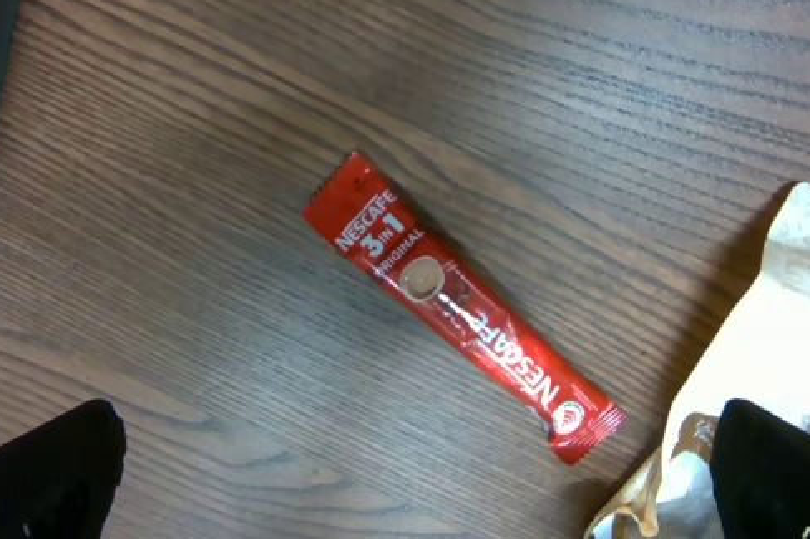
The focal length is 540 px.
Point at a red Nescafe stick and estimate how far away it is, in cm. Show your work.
Pixel: (359, 214)
Endpoints: (327, 181), (595, 445)
Apparent size = sqrt((595 - 327)**2 + (445 - 181)**2) = 376 px
Physical size ~ 15.6 cm
Depth = focal length * physical size / apparent size = 540 * 15.6 / 376 = 22.4 cm
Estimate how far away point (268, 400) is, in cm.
24.6
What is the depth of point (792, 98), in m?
0.19
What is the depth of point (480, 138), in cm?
20.5
